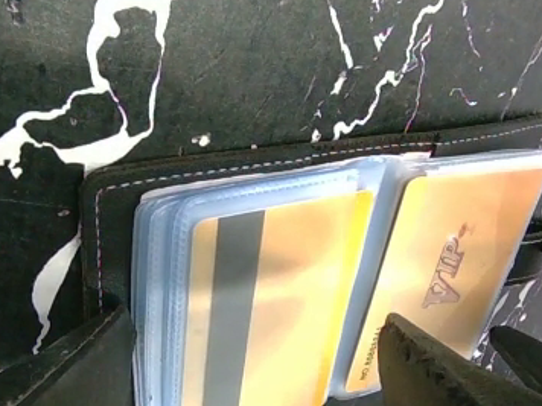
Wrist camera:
Query: Okay, the spot at pixel [541, 364] versus the spot at pixel [436, 199]: which one's closer to the camera?
a. the spot at pixel [541, 364]
b. the spot at pixel [436, 199]
Result: b. the spot at pixel [436, 199]
Query: How far from the camera would you say the spot at pixel [283, 29] is?
a. 251 millimetres
b. 136 millimetres
Result: b. 136 millimetres
Query: Depth estimate for the spot at pixel [189, 210], please.
a. 134 millimetres
b. 82 millimetres
Result: a. 134 millimetres
Query: Has the spot at pixel [212, 394] got more than 400 millimetres of space between it and the camera?
a. No
b. Yes
Result: a. No
Query: Does the camera see the spot at pixel [213, 43] at a greater distance than the spot at pixel [407, 231]?
a. Yes
b. No
Result: b. No
Query: Report the point-to-point distance between the spot at pixel [283, 29] and the spot at pixel [407, 231].
a. 72 millimetres
b. 37 millimetres
c. 141 millimetres
Result: a. 72 millimetres
